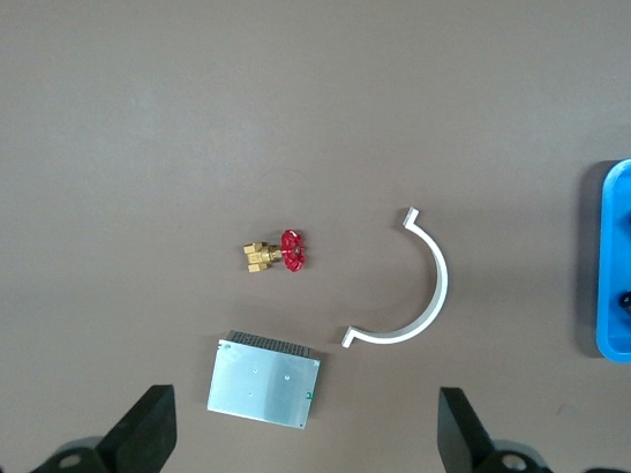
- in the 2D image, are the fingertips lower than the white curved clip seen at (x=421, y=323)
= yes
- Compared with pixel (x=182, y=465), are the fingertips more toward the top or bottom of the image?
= top
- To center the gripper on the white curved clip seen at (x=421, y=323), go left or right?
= right
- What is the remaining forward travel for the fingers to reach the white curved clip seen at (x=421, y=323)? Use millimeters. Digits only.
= 403
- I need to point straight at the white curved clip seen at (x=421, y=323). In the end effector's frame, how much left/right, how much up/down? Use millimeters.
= right 121 and down 77
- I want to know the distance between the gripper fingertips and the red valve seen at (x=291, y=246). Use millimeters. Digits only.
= 384
